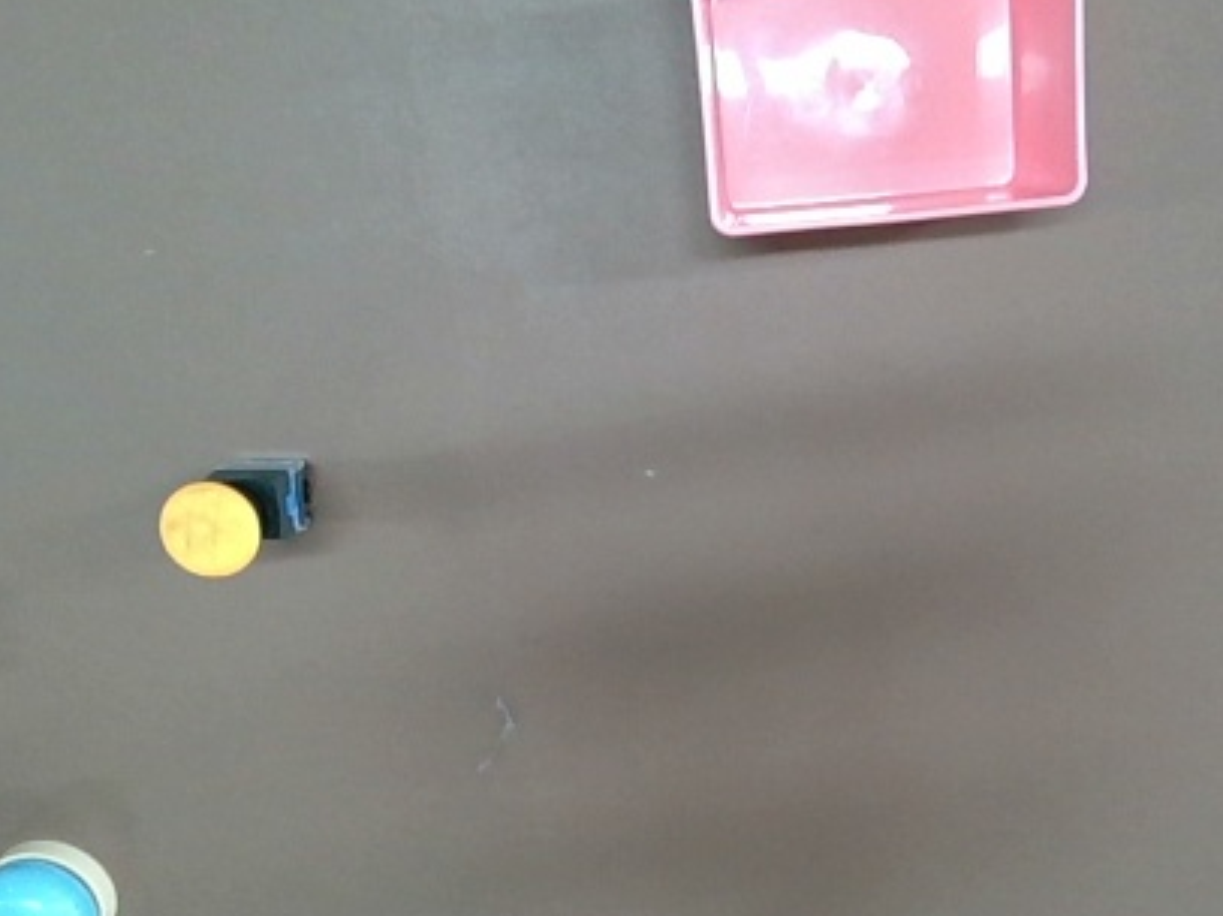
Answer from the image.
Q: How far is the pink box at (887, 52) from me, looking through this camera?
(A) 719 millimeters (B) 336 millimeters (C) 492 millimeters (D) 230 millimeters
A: (C)
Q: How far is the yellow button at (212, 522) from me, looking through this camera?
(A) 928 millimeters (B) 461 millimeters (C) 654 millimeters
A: (B)
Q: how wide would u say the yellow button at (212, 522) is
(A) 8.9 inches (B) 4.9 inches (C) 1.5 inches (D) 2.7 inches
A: (C)
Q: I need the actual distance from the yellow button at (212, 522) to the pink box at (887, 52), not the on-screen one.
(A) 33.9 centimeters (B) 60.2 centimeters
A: (A)
